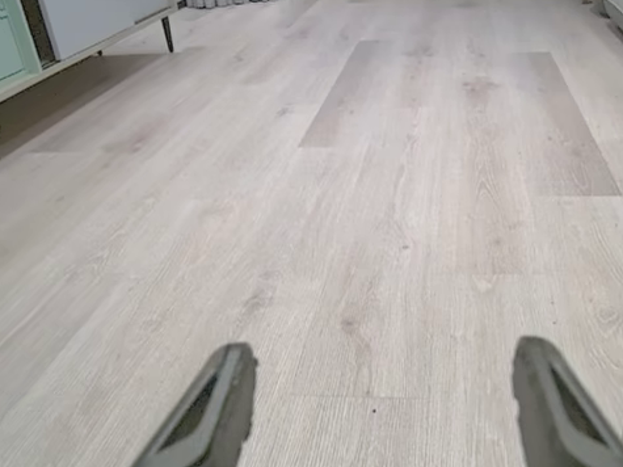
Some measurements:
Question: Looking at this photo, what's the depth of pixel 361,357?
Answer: 933 mm

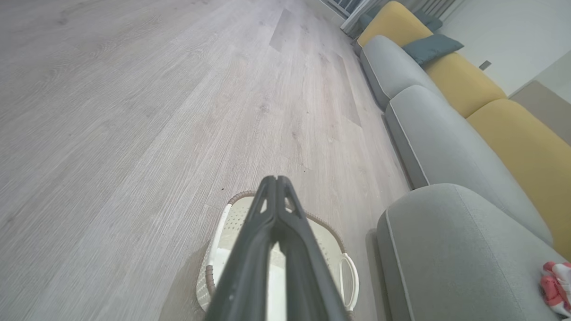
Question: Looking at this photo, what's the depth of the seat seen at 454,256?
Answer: 562 mm

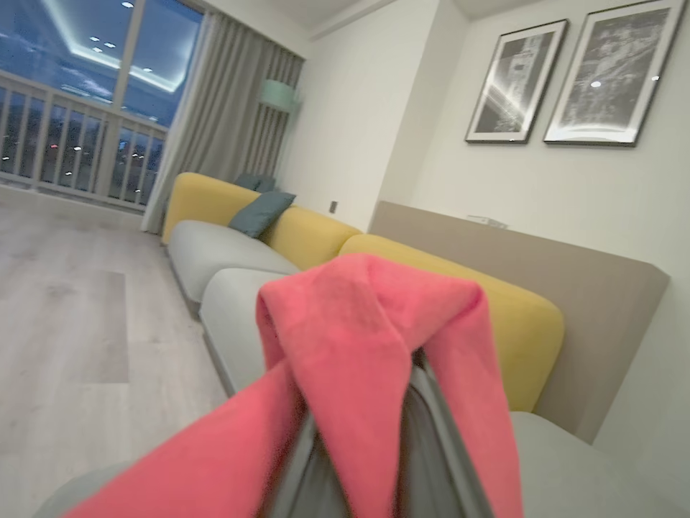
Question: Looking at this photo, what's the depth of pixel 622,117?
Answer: 1455 mm

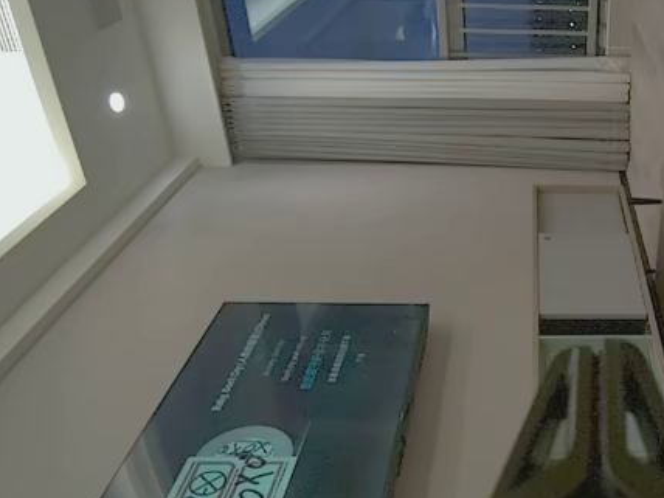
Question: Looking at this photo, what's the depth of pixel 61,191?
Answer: 3774 mm

